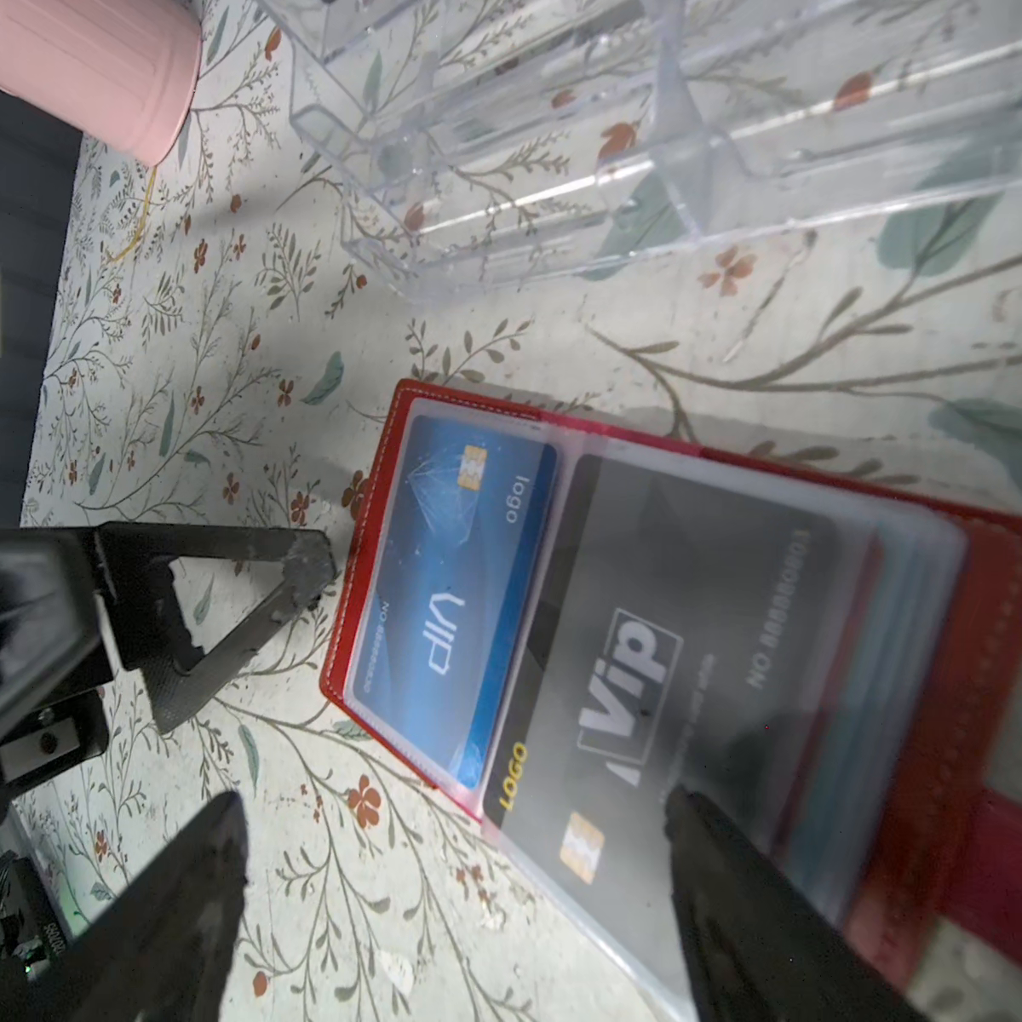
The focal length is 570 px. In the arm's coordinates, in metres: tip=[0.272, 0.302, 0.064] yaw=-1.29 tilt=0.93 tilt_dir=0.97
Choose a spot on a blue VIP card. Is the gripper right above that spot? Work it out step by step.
Blue VIP card: at (450, 601)
Spot straight below the gripper: (575, 786)
Offset right in the image ≈ -0.035 m
Offset up in the image ≈ 0.036 m
Image right, in the arm's axes = (cos(yaw), sin(yaw)) = (cos(-1.29), sin(-1.29)) = (0.277, -0.961)
Image up, in the arm's axes = (-sin(yaw), cos(yaw)) = (0.961, 0.277)
Move = offset right · image right + offset up · image up = -0.035 · (0.277, -0.961) + 0.036 · (0.961, 0.277) = (0.025, 0.044) m
Goal = tip + move = (0.272, 0.302) + (0.025, 0.044) = (0.297, 0.346) m
Length of the move = √(0.025² + 0.044²) = 0.051 m
Lined up (within 0.02 m)? 0.051 ≥ 0.02, so no
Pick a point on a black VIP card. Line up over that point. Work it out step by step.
Black VIP card: at (646, 654)
Spot straight below the gripper: (575, 786)
Offset right in the image ≈ 0.017 m
Offset up in the image ≈ 0.025 m
Image right, in the arm's axes = (cos(yaw), sin(yaw)) = (cos(-1.29), sin(-1.29)) = (0.277, -0.961)
Image up, in the arm's axes = (-sin(yaw), cos(yaw)) = (0.961, 0.277)
Move = offset right · image right + offset up · image up = 0.017 · (0.277, -0.961) + 0.025 · (0.961, 0.277) = (0.029, -0.009) m
Goal = tip + move = (0.272, 0.302) + (0.029, -0.009) = (0.301, 0.293) m
Length of the move = √(0.029² + (-0.009)²) = 0.030 m
Lined up before the move (within 0.02 m)? 0.030 ≥ 0.02, so no
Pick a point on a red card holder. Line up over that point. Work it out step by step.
Red card holder: at (1000, 637)
Spot straight below the gripper: (575, 786)
Offset right in the image ≈ 0.071 m
Offset up in the image ≈ 0.029 m
Image right, in the arm's axes = (cos(yaw), sin(yaw)) = (cos(-1.29), sin(-1.29)) = (0.277, -0.961)
Image up, in the arm's axes = (-sin(yaw), cos(yaw)) = (0.961, 0.277)
Move = offset right · image right + offset up · image up = 0.071 · (0.277, -0.961) + 0.029 · (0.961, 0.277) = (0.048, -0.060) m
Goal = tip + move = (0.272, 0.302) + (0.048, -0.060) = (0.320, 0.242) m
Length of the move = √(0.048² + (-0.060)²) = 0.077 m
Lined up before the move (within 0.02 m)? 0.077 ≥ 0.02, so no
